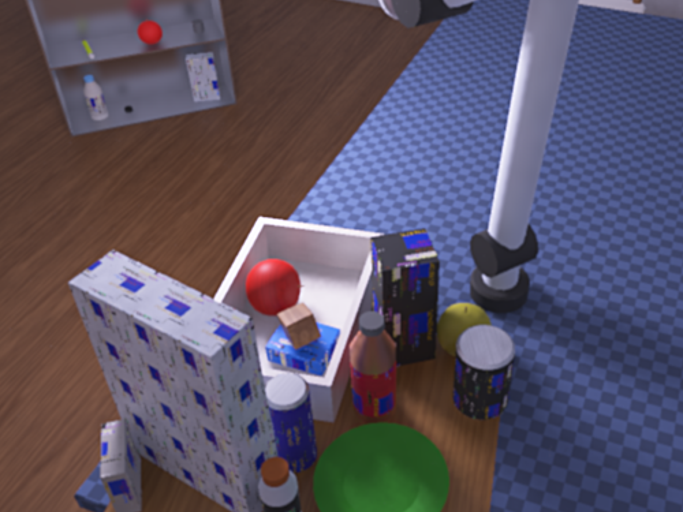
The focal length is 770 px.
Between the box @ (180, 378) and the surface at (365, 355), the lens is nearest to the box @ (180, 378).
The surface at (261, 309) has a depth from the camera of 112.0 cm.
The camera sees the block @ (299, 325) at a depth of 104.2 cm.
